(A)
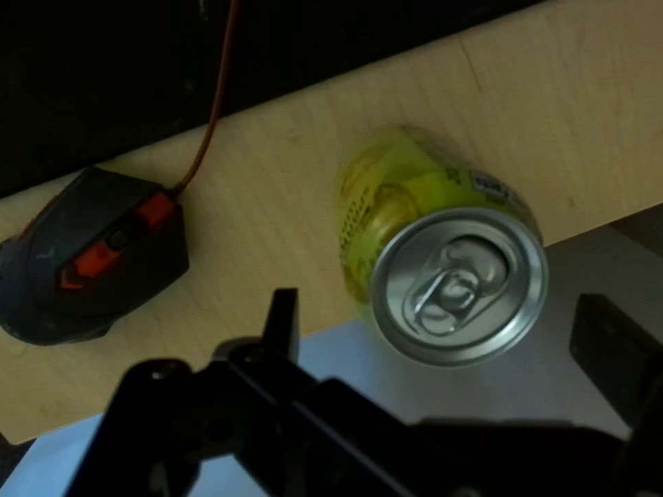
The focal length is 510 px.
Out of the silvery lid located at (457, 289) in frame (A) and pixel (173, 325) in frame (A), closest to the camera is the silvery lid located at (457, 289) in frame (A).
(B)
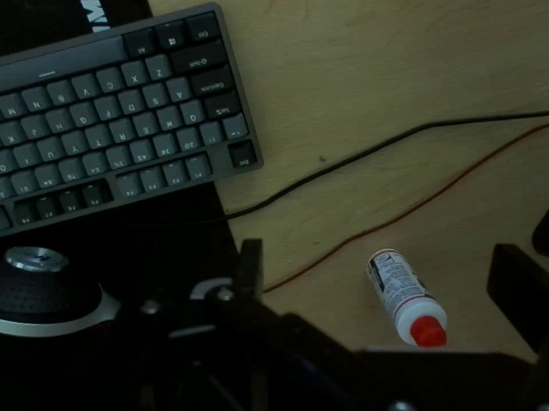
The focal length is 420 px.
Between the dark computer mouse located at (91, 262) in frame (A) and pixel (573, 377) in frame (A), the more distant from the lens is pixel (573, 377) in frame (A).
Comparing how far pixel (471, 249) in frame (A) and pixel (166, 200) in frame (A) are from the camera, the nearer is pixel (471, 249) in frame (A).
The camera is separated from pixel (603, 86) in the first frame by 0.244 m.
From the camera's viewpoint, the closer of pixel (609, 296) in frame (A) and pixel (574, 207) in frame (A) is pixel (574, 207) in frame (A).
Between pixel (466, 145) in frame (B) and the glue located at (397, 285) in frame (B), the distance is 0.149 m.
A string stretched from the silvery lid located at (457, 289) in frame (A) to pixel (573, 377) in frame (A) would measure 0.527 m.
